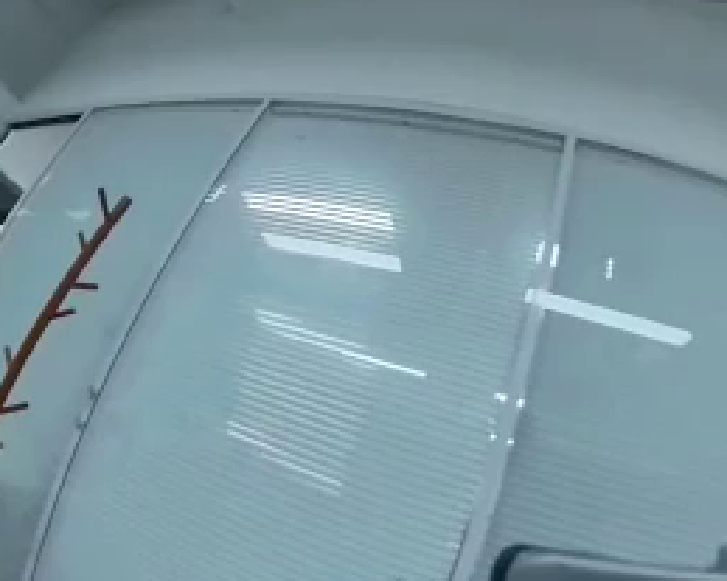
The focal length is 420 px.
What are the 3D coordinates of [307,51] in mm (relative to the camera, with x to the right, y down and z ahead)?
(-247, -1055, 1802)

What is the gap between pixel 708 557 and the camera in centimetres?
64.8

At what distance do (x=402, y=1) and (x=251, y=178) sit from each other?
1234 millimetres

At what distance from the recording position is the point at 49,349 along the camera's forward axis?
1246 mm

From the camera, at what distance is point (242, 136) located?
1.589m

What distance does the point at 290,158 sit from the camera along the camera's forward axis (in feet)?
4.859

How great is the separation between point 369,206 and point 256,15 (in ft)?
5.176

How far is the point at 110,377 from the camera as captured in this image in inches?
45.13

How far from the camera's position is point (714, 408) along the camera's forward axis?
2.690 ft

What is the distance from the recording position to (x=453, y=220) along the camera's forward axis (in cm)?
122.3

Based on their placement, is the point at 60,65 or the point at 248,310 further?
the point at 60,65

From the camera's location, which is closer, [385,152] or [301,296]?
[301,296]

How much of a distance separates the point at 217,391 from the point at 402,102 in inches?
44.78

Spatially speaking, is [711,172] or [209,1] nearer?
[711,172]

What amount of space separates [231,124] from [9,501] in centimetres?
154.5

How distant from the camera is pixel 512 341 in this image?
39.64 inches

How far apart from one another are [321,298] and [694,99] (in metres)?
1.551

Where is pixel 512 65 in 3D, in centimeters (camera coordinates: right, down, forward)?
(54.7, -87.1, 151.7)

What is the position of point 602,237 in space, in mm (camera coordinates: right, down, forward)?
(668, -171, 1111)

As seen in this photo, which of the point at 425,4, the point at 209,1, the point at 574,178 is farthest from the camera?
the point at 209,1

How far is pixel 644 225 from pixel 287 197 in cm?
109.2

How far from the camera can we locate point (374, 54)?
1.692m

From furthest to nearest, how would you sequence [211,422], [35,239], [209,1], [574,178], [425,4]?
1. [209,1]
2. [425,4]
3. [35,239]
4. [574,178]
5. [211,422]
